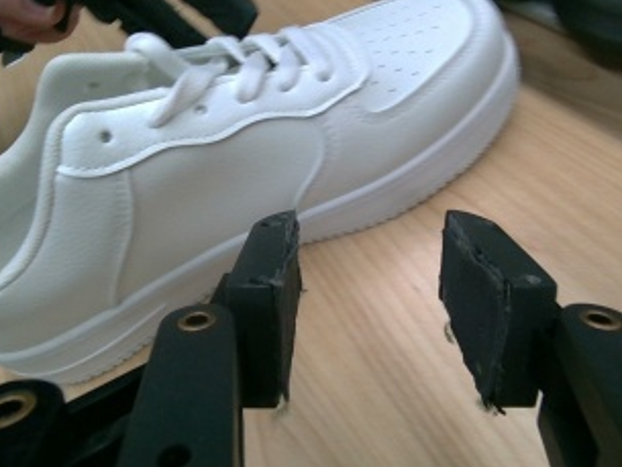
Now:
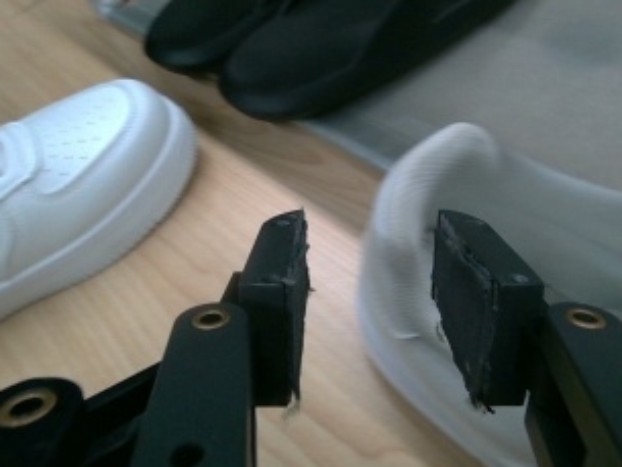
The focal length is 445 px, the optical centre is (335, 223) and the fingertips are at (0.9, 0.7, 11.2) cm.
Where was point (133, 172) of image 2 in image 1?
[464, 102]
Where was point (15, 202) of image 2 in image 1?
[336, 117]
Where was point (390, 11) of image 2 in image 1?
out of view
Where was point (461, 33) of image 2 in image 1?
out of view
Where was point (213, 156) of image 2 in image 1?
[521, 102]
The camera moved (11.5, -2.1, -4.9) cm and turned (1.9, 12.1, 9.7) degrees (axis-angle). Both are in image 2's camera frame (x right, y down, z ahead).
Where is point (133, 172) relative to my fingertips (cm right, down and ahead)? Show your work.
Match in image 1: (464, 102)
Lens distortion: small
Corrected for the turn = (464, 102) rotated by (-1.9, -12.1, -9.7) degrees = (347, 110)
Shift in x = 347 − 133 = 214 px
Pixels from centre = 347 − 335 = 12 px
Depth = (focal length × move right − pixels from centre × move ahead) ÷ shift = (445 × 11.5 − 12 × (-4.9)) ÷ 214 = (5117.5 − (-58.8)) ÷ 214 = 5176.3 ÷ 214 = 24.2 cm
Right of the camera = (x − centre x) × depth ÷ focal length = (133 − 335) × 24.2 ÷ 445 = -11.0 cm
Down from the camera = (y − centre y) × depth ÷ focal length = (172 − 223) × 24.2 ÷ 445 = -2.8 cm
Offset = (right, down, depth) − fingertips = (-11.0, -2.8, 24.2) − (0.9, 0.7, 11.2) = (-11.9, -3.5, 13.0) cm
Between the fingers? no
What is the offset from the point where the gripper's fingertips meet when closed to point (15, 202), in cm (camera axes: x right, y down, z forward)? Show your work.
Match in image 1: (336, 117)
Lens distortion: small
Corrected for the turn = (336, 117) rotated by (-1.9, -12.1, -9.7) degrees = (224, 139)
Shift in x = 224 − 15 = 209 px
Pixels from centre = 224 − 335 = -111 px
Depth = (focal length × move right − pixels from centre × move ahead) ÷ shift = (445 × 11.5 − (-111) × (-4.9)) ÷ 209 = (5117.5 − 543.9) ÷ 209 = 4573.6 ÷ 209 = 21.9 cm
Right of the camera ≈ -15.9 cm
Down from the camera ≈ -1.0 cm
Offset = (right, down, depth) − fingertips = (-15.9, -1.0, 21.9) − (0.9, 0.7, 11.2) = (-16.8, -1.7, 10.7) cm
Between the fingers? no
